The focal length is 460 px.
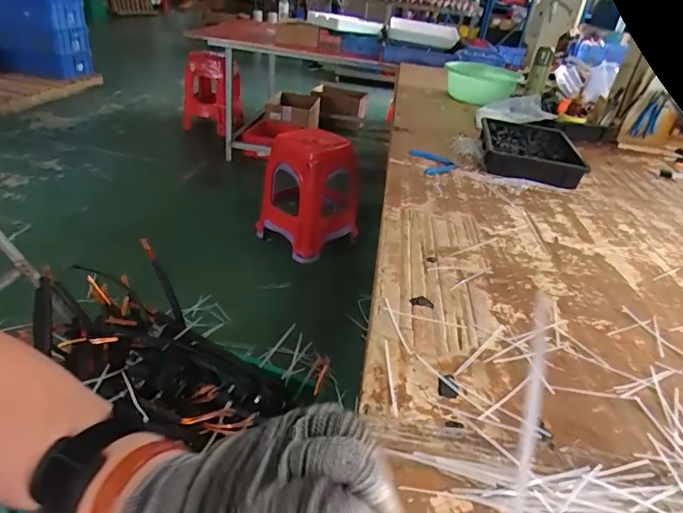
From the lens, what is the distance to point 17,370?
0.957 ft

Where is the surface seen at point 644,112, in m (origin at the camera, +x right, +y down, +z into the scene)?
(1.010, -0.480, 1.528)

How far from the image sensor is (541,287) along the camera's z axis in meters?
0.728

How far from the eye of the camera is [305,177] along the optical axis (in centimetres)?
194.4

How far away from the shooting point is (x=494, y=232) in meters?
0.877

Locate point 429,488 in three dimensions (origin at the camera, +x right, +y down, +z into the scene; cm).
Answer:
(8.0, 21.1, 41.7)

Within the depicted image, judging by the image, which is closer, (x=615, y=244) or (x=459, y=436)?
(x=459, y=436)

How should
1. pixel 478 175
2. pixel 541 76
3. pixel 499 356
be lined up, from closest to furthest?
pixel 499 356 < pixel 478 175 < pixel 541 76

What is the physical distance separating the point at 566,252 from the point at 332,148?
1.225 metres

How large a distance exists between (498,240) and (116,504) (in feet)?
2.491

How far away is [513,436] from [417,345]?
150 millimetres

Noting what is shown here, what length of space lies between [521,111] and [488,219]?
0.850m

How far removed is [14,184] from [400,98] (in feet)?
6.089

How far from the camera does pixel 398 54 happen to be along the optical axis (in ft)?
8.505

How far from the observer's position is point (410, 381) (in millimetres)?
516

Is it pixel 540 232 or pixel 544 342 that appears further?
pixel 540 232

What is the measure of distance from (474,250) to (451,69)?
133.8 cm

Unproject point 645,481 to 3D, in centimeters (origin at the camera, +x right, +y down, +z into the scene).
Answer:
(29.4, 21.7, 44.3)

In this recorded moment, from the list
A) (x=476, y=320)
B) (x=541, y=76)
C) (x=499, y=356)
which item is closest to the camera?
(x=499, y=356)

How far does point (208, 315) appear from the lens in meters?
1.514

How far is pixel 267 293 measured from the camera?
1.683 m

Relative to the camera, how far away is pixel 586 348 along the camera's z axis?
0.609m

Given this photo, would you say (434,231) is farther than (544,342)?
Yes
